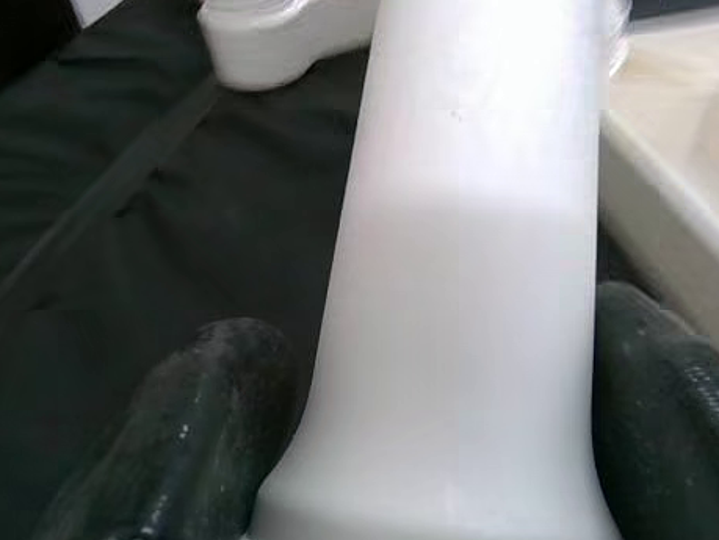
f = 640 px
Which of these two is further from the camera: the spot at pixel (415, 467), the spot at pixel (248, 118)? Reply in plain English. For the spot at pixel (415, 467) versus the spot at pixel (248, 118), the deeper object is the spot at pixel (248, 118).
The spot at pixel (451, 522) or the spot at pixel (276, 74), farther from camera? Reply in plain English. Out of the spot at pixel (451, 522) and the spot at pixel (276, 74), the one further from the camera is the spot at pixel (276, 74).
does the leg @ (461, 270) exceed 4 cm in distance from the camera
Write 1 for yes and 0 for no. 1
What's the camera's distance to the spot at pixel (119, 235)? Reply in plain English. The depth of the spot at pixel (119, 235) is 27.5 cm.
